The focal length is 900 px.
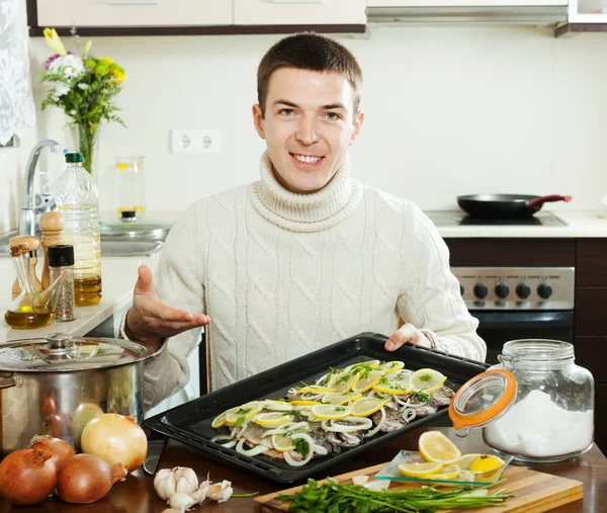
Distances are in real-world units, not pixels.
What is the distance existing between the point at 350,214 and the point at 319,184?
12cm

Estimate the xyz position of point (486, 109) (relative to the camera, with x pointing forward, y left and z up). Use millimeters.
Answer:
(3676, -749, 602)

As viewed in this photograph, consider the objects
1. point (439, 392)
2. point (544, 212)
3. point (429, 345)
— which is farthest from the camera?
point (544, 212)

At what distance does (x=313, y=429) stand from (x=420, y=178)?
2.57 metres

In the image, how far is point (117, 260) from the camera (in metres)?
2.58

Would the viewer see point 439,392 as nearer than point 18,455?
No

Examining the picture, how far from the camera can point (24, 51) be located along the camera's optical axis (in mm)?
3252

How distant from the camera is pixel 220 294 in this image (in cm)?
198

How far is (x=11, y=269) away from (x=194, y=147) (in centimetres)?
144

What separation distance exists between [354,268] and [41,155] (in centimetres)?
191

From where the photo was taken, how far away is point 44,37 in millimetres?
3529

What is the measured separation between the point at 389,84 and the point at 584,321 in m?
1.24

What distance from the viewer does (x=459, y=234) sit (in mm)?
3150

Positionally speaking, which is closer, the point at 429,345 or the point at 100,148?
the point at 429,345

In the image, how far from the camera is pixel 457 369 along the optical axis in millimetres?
1507

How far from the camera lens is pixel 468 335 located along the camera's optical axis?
6.22 ft

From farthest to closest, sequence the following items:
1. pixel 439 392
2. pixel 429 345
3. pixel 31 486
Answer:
pixel 429 345 → pixel 439 392 → pixel 31 486

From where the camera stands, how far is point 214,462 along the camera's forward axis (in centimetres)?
123

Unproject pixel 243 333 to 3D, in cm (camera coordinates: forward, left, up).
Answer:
(198, 13, -17)

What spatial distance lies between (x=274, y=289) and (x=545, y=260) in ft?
4.90

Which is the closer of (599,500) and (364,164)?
(599,500)

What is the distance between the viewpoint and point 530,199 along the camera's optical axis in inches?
137

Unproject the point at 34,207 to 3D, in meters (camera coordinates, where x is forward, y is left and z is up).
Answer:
(3.02, 0.91, 0.16)
